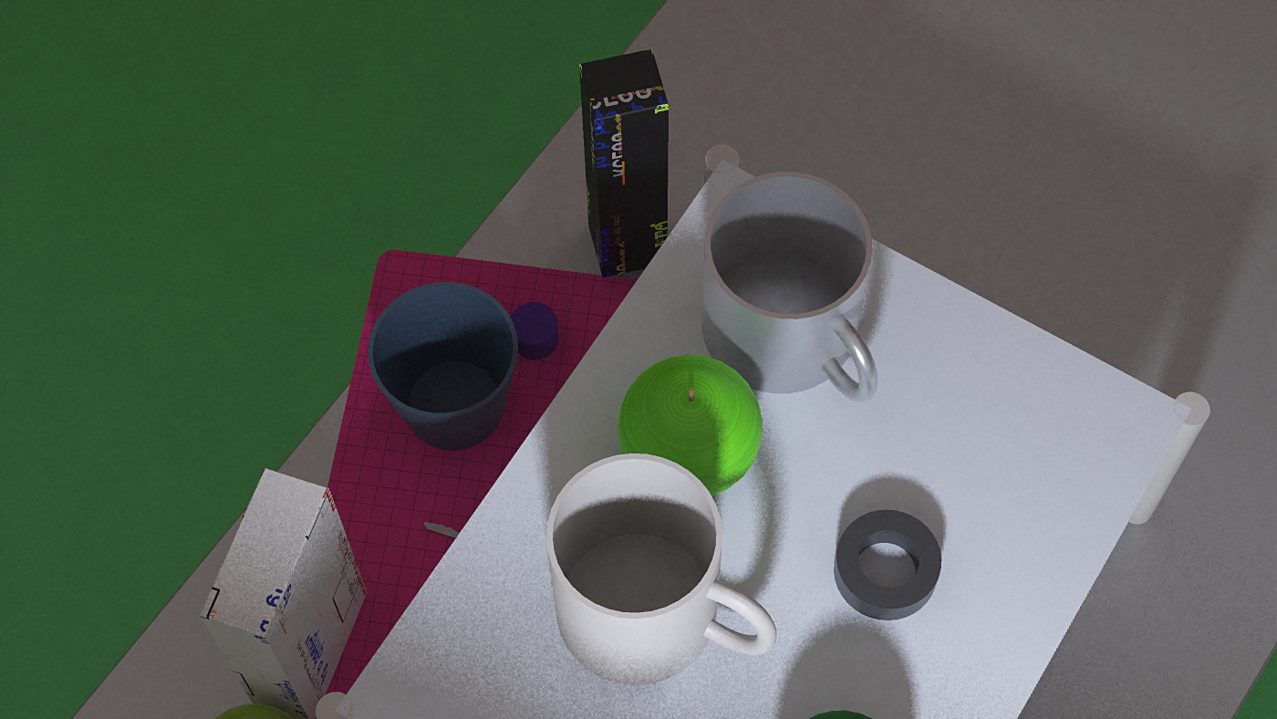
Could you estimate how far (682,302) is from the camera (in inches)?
47.75

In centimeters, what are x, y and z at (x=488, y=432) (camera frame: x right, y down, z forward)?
(-9.3, 4.6, 133.3)

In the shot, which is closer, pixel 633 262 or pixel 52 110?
pixel 633 262

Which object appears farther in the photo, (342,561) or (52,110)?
(52,110)

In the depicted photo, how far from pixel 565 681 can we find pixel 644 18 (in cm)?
137.1

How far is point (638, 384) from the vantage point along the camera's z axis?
1.127 m

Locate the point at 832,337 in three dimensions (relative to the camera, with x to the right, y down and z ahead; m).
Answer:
(0.103, -0.012, 1.140)

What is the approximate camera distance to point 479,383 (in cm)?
135.5

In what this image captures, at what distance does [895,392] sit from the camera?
118.8 centimetres

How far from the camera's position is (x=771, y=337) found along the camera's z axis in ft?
3.693

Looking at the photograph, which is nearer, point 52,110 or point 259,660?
point 259,660

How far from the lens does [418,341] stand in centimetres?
133.2

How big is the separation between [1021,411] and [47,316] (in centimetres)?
132.9

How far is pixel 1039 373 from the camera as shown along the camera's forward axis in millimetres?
1192

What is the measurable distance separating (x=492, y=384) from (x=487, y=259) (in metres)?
0.092

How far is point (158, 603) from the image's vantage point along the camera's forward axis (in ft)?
6.851

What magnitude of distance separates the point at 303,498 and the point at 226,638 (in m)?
0.085
